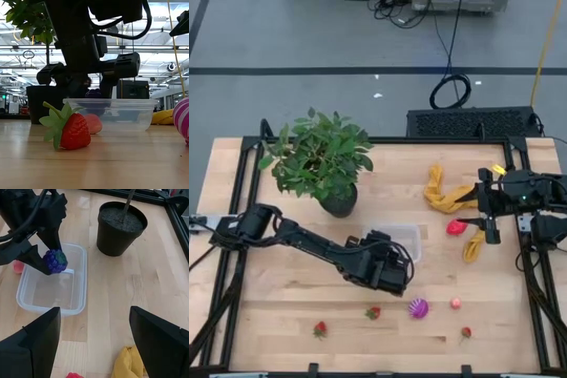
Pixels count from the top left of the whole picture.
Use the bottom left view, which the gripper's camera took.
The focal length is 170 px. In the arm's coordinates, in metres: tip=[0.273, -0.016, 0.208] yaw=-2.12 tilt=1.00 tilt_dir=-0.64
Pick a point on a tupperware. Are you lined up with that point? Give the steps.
Tupperware: at (68, 296)
Going straight down, the gripper lands at: (64, 371)
Error right in the image ~ -0.001 m
Error up in the image ~ 0.146 m
Image right, in the arm's axes = (cos(yaw), sin(yaw)) = (cos(-2.12), sin(-2.12)) = (-0.522, -0.853)
Image up, in the arm's axes = (-sin(yaw), cos(yaw)) = (0.853, -0.522)
Move = error right * image right + error up * image up = -0.001 * (-0.522, -0.853) + 0.146 * (0.853, -0.522) = (0.125, -0.075) m
Target = tip + move = (0.273, -0.016) + (0.125, -0.075) = (0.398, -0.091) m
Length of the move = sqrt(0.125**2 + (-0.075)**2) = 0.146 m
Lined up (within 0.02 m)? 0.146 >= 0.02, so no
